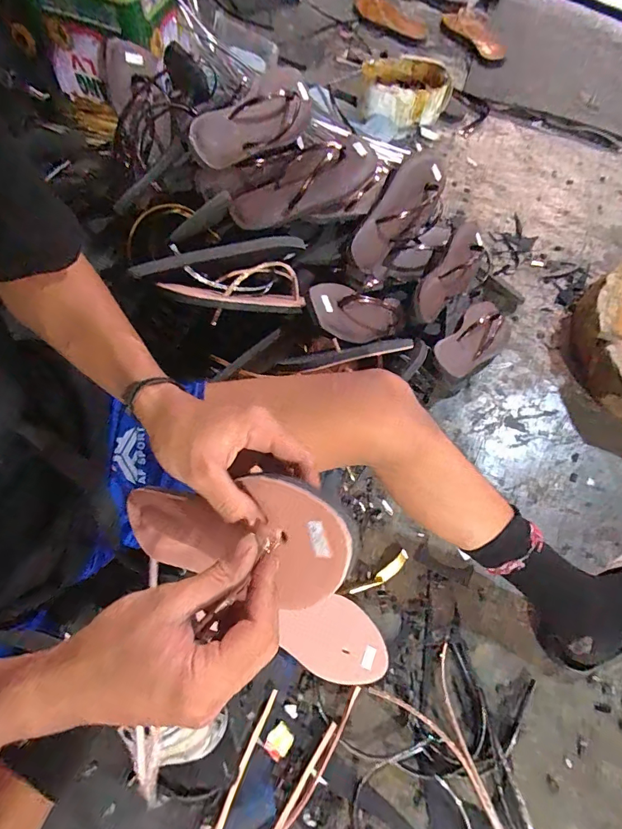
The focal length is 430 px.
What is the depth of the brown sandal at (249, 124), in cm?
61.4
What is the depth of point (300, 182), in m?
0.58
